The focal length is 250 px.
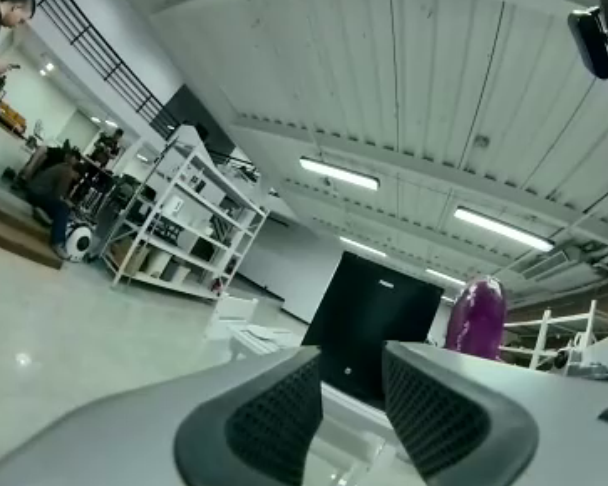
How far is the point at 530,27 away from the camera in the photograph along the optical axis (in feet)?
2.82

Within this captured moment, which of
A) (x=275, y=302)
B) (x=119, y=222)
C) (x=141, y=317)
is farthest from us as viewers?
(x=275, y=302)

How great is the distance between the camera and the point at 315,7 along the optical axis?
159.6cm

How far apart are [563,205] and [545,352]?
6.426 feet

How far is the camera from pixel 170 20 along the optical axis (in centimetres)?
243.1

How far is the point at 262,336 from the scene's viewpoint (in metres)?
1.11

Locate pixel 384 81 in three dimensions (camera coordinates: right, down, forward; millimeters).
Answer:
(695, -1486, 1981)

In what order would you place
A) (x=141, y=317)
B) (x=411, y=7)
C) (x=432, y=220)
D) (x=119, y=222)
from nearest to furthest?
(x=411, y=7) < (x=141, y=317) < (x=119, y=222) < (x=432, y=220)

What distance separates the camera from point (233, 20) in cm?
209.9

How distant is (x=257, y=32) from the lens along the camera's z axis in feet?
6.98

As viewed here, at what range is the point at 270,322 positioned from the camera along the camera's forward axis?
16.338 feet

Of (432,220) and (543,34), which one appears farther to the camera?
(432,220)

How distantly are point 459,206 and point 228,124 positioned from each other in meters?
3.75

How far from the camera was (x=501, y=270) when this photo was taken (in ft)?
12.38

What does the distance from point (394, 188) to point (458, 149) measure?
1.40m

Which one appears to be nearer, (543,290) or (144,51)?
(543,290)

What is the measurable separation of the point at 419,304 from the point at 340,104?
2450 mm

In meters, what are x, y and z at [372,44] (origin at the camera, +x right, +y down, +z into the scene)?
(0.508, -1.630, 1.680)

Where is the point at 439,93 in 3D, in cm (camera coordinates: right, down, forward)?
(113.0, -129.4, 176.3)

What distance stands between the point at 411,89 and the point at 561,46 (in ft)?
4.17

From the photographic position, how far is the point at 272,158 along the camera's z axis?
4.82 metres

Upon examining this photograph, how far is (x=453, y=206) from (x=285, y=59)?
2.90m

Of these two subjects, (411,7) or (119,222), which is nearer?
(411,7)
